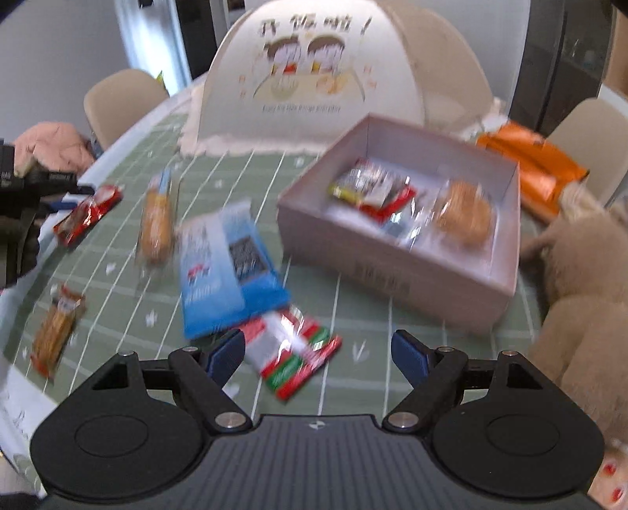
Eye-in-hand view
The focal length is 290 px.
Q: is the green checked tablecloth at pixel (353, 314) further away than 100 mm from cam
(a) Yes (b) No
A: (a)
Q: Check: point (220, 313) nearer than 100 mm to camera?
(a) No (b) Yes
A: (a)
Q: how far between the blue packet at pixel (226, 275) and the open pale box at pixel (397, 271)
(a) 139 mm (b) 90 mm
A: (a)
Q: I'd like to know the distance between the orange wrapped roll at pixel (157, 224) and the red-and-green snack packet at pixel (296, 353).
(a) 59 mm (b) 203 mm (c) 109 mm
A: (b)
Q: From this vantage point, how far off is point (119, 374)?
(a) 122 mm (b) 44 mm (c) 73 mm
A: (c)
